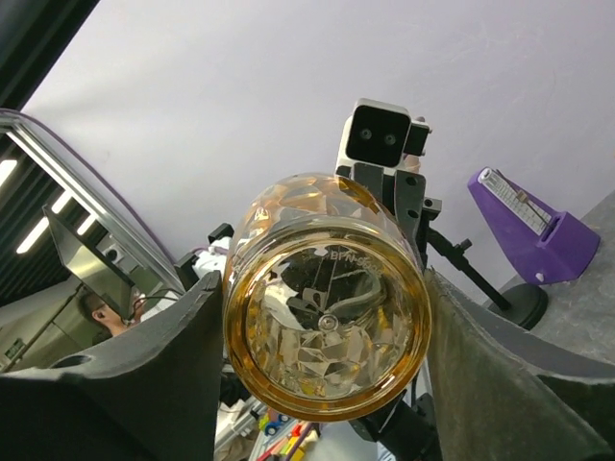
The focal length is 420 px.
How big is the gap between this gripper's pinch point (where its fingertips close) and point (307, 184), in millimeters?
37

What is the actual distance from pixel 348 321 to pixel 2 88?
111.83 inches

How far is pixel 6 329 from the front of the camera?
15.257ft

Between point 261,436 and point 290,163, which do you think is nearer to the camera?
point 290,163

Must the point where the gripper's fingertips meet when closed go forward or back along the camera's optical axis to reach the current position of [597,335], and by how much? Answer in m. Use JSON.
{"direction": "forward", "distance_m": 0.313}

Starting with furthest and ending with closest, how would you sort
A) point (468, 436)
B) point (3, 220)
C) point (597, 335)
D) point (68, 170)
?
1. point (3, 220)
2. point (68, 170)
3. point (597, 335)
4. point (468, 436)

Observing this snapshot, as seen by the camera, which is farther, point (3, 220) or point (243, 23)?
point (3, 220)

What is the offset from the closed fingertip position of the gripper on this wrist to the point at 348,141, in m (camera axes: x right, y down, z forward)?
(0.023, -0.083, 0.156)

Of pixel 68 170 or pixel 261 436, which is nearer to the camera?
pixel 68 170

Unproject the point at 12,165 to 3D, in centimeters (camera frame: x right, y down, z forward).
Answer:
(-203.2, -44.9, 297.8)

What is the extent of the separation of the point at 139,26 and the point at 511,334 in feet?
3.06

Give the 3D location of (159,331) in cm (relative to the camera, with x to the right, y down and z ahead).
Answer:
(-3.2, 2.2, 9.2)

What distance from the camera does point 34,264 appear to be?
168.22 inches

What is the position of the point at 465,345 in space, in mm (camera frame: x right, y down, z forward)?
(36, 26, 91)

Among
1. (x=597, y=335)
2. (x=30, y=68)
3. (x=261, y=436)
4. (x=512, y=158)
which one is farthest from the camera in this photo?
(x=30, y=68)

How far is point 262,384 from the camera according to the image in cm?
12.4

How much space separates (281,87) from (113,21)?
1.179 ft

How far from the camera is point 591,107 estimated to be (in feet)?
2.35

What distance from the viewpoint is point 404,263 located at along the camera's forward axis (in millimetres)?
119

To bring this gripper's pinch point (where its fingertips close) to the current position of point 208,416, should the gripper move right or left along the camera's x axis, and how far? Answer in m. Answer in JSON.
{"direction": "left", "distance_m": 0.033}

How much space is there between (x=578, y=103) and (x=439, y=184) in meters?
0.28

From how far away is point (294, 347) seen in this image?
12.6 cm

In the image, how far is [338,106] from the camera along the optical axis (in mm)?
794

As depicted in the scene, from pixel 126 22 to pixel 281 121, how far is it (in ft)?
1.19

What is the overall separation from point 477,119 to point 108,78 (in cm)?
73.5

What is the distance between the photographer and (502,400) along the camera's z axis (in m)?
0.07

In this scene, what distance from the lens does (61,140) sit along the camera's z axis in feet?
2.98
